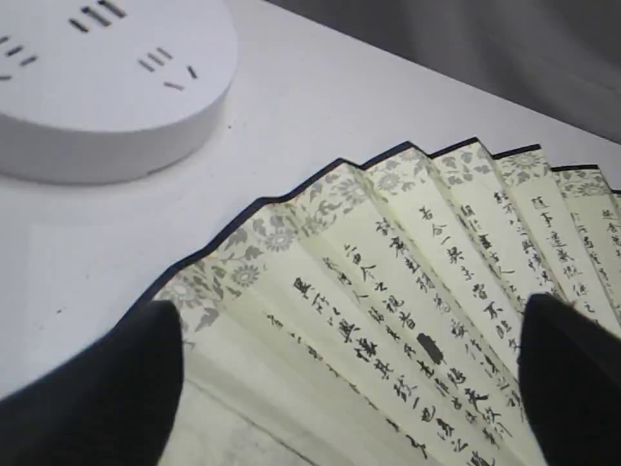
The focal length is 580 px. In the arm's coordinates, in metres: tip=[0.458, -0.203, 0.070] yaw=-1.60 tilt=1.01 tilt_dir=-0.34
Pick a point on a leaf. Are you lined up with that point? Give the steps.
Leaf: pixel (237, 237)
Going straight down, the gripper lands at: (212, 440)
Offset right in the image ≈ 0.003 m
Offset up in the image ≈ 0.083 m
Image right, in the arm's axes = (cos(yaw), sin(yaw)) = (cos(-1.60), sin(-1.60)) = (-0.029, -1.000)
Image up, in the arm's axes = (-sin(yaw), cos(yaw)) = (1.000, -0.029)
Move = offset right × image right + offset up × image up = 0.003 × (-0.029, -1.000) + 0.083 × (1.000, -0.029) = (0.083, -0.005) m
New position = tip + move = (0.458, -0.203) + (0.083, -0.005) = (0.541, -0.208) m
Distance to move = √(0.083² + (-0.005)²) = 0.083 m
Lined up (within 0.02 m)? 0.083 ≥ 0.02, so no
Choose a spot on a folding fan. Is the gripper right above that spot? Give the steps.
Folding fan: pixel (369, 276)
Going straight down, the gripper lands at: (212, 440)
Offset right in the image ≈ 0.067 m
Offset up in the image ≈ 0.077 m
Image right, in the arm's axes = (cos(yaw), sin(yaw)) = (cos(-1.60), sin(-1.60)) = (-0.029, -1.000)
Image up, in the arm's axes = (-sin(yaw), cos(yaw)) = (1.000, -0.029)
Move = offset right × image right + offset up × image up = 0.067 × (-0.029, -1.000) + 0.077 × (1.000, -0.029) = (0.075, -0.069) m
New position = tip + move = (0.458, -0.203) + (0.075, -0.069) = (0.533, -0.272) m
Distance to move = √(0.075² + (-0.069)²) = 0.102 m
Lined up (within 0.02 m)? 0.102 ≥ 0.02, so no
